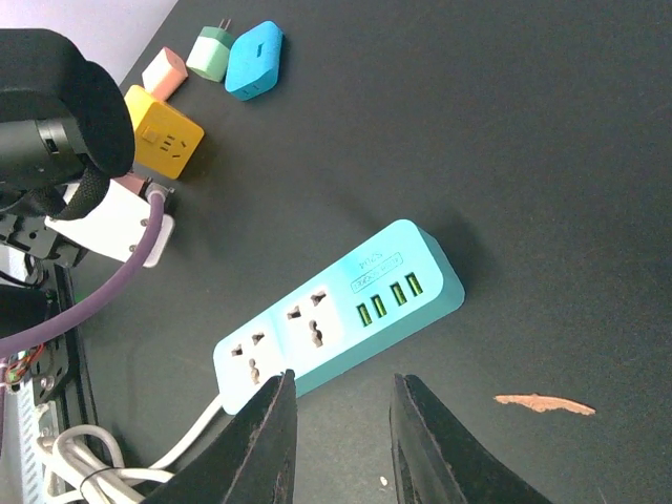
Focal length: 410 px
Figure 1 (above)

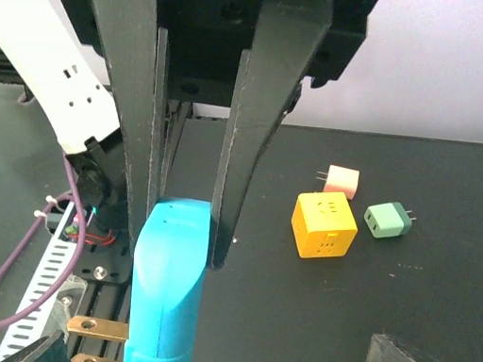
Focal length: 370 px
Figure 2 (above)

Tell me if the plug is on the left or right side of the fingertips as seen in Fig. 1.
Left.
